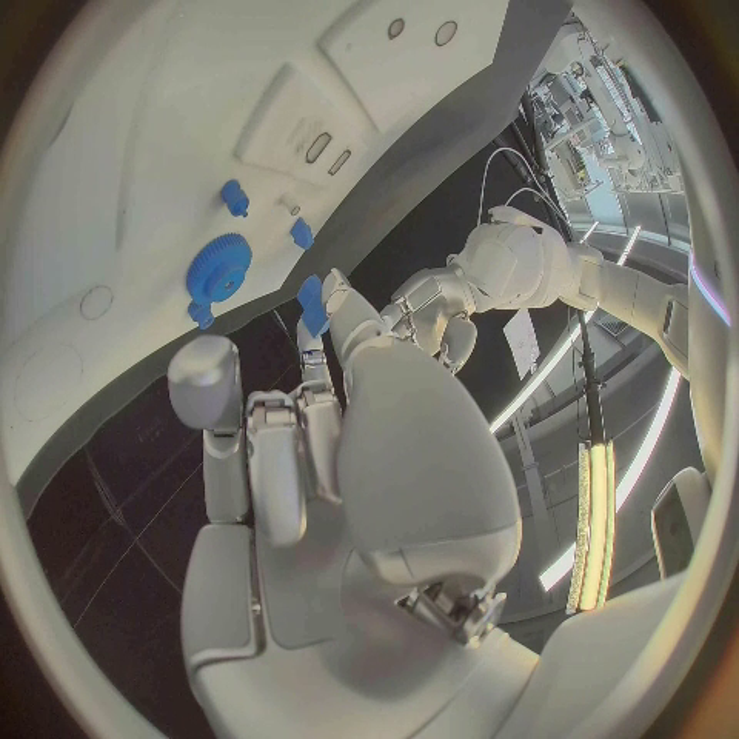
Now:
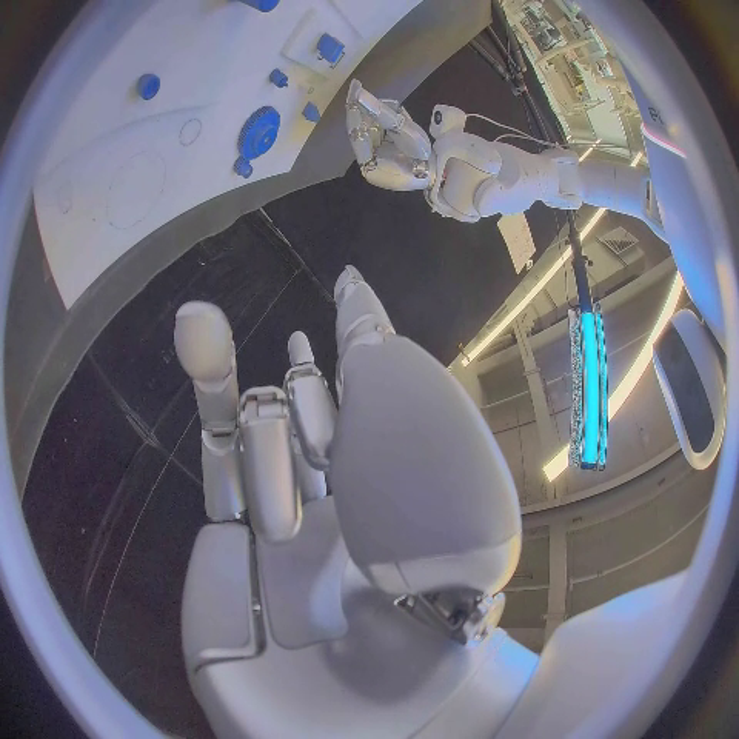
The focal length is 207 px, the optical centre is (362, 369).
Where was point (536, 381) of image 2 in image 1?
[534, 475]
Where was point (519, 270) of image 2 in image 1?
[523, 375]
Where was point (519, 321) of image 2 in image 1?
[518, 412]
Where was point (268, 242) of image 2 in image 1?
[264, 330]
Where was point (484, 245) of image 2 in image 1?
[489, 351]
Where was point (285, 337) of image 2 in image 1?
hidden
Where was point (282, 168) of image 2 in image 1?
[268, 287]
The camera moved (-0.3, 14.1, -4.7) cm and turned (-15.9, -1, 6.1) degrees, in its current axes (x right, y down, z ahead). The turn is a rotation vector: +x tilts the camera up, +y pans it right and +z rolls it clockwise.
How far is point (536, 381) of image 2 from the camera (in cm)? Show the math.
Match in image 1: (534, 475)
Lens distortion: too large to triangulate
Estimated depth ≈ 196.1 cm
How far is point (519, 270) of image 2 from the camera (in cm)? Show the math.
Match in image 1: (523, 375)
Lens distortion: too large to triangulate
Estimated depth ≈ 102.5 cm
